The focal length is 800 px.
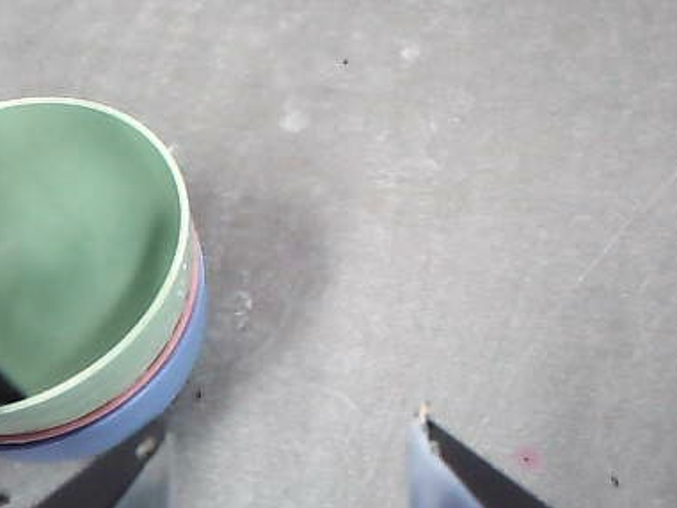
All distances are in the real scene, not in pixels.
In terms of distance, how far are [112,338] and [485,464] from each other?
0.31 meters

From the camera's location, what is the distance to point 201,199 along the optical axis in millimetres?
462

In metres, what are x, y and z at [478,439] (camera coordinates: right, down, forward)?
(0.064, 0.085, 0.368)

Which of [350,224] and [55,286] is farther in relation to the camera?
[350,224]

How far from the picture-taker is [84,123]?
1.073 feet

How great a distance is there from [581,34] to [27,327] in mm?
366

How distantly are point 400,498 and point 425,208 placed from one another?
0.16m

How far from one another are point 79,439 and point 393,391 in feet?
0.50

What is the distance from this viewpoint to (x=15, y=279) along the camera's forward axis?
0.37m

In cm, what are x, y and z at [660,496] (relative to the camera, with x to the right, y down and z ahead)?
(13.6, 10.3, 34.7)

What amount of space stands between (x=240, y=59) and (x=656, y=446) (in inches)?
13.27

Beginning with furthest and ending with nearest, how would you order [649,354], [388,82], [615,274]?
1. [388,82]
2. [615,274]
3. [649,354]

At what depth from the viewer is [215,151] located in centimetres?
48.1

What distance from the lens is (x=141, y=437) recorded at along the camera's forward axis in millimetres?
113

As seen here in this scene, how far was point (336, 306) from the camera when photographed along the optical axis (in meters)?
0.41

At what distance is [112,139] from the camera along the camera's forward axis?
1.083ft

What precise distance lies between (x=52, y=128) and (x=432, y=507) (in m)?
0.27

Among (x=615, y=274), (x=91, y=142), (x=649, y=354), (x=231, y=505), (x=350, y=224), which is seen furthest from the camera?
(x=350, y=224)

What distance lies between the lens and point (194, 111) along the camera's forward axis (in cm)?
50.2

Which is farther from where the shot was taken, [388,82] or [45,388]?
[388,82]

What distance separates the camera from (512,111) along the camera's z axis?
0.48 m

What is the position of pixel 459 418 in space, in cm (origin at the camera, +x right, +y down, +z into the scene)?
(5.6, 7.7, 37.5)

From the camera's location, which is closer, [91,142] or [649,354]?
[91,142]
